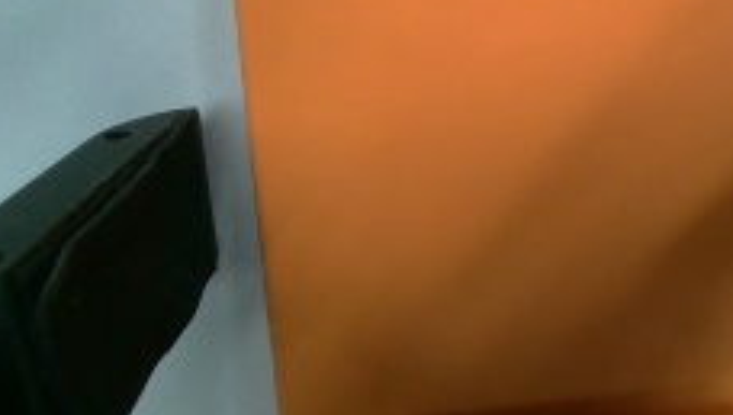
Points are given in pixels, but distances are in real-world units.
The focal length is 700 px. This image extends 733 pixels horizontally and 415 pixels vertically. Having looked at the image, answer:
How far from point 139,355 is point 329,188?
2.6 cm

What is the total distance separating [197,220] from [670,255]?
0.189 feet

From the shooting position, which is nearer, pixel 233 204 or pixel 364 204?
pixel 364 204

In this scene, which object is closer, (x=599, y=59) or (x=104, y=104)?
(x=599, y=59)

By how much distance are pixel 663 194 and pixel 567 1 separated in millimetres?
26

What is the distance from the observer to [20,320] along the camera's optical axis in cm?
6.2

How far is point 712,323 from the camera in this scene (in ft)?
0.278

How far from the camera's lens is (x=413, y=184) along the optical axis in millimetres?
83

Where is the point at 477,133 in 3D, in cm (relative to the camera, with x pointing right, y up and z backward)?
(1.3, 0.9, -8.1)

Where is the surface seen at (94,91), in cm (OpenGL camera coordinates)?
(-3.6, 1.6, -10.1)

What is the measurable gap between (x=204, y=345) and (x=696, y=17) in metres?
0.082

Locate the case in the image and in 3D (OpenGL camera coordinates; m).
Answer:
(528, 75), at (0.019, 0.015, -0.079)

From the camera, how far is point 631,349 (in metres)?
0.086

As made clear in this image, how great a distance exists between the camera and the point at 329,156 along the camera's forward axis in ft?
0.272

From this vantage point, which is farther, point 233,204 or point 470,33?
point 233,204

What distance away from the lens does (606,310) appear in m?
0.085

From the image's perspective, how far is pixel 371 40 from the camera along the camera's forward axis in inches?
3.12

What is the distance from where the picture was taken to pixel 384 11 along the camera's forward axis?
7.8 cm
